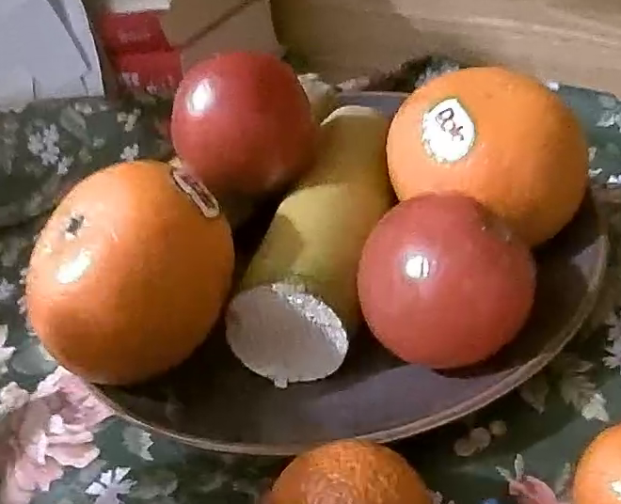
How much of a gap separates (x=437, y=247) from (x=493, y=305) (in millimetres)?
19

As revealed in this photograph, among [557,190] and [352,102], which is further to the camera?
[352,102]

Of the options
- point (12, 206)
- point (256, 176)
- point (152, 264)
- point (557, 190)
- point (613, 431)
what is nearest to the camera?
point (613, 431)

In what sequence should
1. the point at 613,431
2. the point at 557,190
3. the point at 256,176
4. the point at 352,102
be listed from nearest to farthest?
the point at 613,431 < the point at 557,190 < the point at 256,176 < the point at 352,102

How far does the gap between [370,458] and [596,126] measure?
0.246 meters

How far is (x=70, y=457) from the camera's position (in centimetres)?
16.2

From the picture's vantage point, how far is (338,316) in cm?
15.2

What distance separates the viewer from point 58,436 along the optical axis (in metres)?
0.169

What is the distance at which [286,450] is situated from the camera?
0.430ft

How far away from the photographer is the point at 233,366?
0.173 m

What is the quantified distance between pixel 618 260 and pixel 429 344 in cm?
9.6

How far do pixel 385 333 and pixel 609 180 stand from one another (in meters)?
0.160

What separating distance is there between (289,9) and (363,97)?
0.157 meters

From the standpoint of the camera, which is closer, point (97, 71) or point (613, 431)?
point (613, 431)

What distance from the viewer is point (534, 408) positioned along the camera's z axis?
0.483 feet

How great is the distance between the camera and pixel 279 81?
180 millimetres

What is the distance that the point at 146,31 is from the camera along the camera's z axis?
325mm

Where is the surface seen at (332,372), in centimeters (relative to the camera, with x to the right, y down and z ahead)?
(0.6, 3.4, 16.1)

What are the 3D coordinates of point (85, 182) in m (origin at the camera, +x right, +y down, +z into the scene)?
(-0.065, -0.022, 0.159)

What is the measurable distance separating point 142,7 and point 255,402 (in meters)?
0.264

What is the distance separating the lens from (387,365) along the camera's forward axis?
163 millimetres

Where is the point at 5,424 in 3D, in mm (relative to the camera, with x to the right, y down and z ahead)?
(-108, 55, 177)

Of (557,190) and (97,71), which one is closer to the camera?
(557,190)
